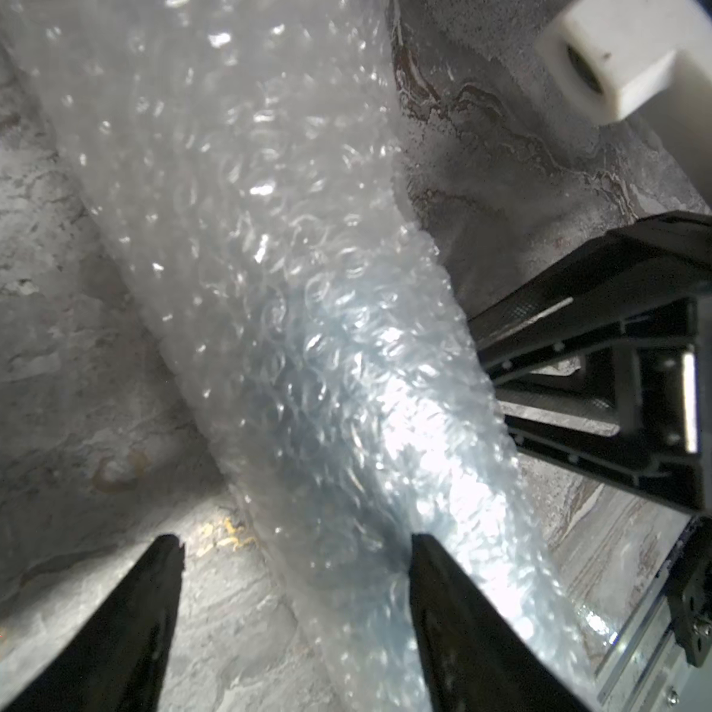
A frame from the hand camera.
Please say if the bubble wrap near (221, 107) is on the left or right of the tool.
left
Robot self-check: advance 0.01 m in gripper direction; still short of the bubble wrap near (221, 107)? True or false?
true
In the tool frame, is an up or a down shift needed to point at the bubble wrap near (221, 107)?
up
